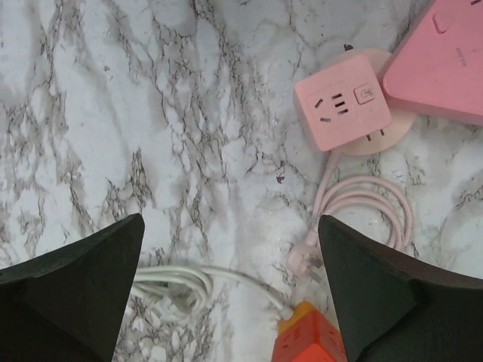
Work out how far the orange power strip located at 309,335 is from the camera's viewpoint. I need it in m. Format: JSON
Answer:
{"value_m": 0.254}
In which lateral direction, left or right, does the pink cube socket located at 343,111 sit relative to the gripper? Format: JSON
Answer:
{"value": "right"}
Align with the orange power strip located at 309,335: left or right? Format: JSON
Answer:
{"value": "right"}
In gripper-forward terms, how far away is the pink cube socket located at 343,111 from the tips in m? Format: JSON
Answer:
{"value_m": 0.106}
